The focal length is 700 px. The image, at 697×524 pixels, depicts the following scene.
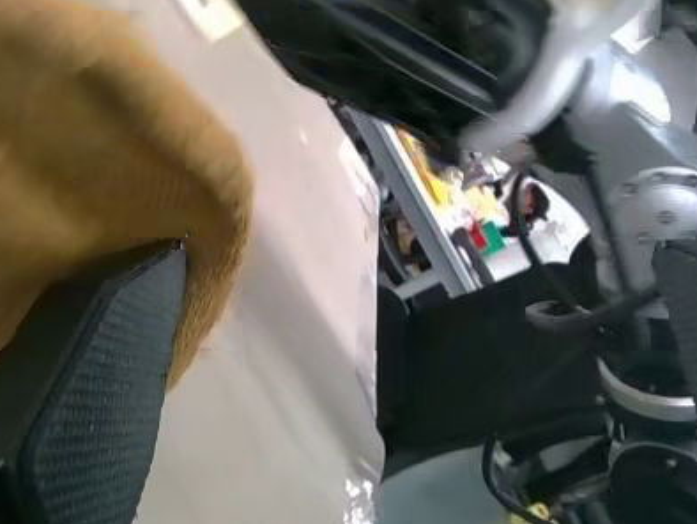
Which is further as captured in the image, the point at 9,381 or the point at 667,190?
the point at 667,190

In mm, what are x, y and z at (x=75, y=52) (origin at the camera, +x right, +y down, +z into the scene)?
(-31, -24, 79)

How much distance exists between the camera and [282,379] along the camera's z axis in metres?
0.277

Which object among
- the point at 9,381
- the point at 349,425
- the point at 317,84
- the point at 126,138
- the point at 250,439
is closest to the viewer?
the point at 9,381

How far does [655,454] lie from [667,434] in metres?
0.011

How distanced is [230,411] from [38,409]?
0.173 meters

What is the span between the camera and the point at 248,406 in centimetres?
24.4

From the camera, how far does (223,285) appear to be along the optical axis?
105mm

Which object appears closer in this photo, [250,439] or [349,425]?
[250,439]

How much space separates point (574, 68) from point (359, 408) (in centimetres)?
17.9

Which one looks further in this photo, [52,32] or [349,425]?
[349,425]

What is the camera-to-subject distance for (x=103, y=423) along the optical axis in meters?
0.072

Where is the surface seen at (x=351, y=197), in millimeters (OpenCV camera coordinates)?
(3, -48, 511)

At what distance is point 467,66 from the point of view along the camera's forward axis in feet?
0.600

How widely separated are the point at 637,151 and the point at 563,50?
0.216ft

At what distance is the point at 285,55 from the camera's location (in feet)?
0.535

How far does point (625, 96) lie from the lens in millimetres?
238

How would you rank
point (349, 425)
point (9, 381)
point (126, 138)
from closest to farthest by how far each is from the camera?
point (9, 381) < point (126, 138) < point (349, 425)

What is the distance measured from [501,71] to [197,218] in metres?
0.127

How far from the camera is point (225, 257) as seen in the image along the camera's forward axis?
101 mm

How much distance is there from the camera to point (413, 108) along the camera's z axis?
0.608 ft

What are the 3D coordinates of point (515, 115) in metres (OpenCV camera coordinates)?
(0.050, -0.044, 0.206)

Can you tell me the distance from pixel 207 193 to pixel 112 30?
24 mm
